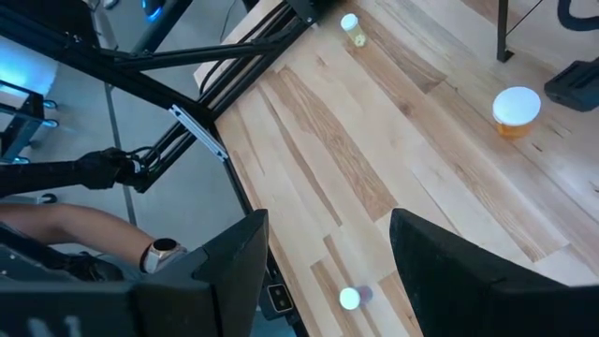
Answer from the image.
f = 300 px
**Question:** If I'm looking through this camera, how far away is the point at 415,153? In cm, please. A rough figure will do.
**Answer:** 45 cm.

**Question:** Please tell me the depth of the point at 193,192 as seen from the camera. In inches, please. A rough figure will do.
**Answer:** 70 in.

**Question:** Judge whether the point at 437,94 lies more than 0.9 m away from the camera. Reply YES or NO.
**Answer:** NO.

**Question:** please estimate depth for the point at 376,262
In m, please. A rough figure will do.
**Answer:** 0.45 m.

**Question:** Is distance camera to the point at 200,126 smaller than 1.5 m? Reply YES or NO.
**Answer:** YES.

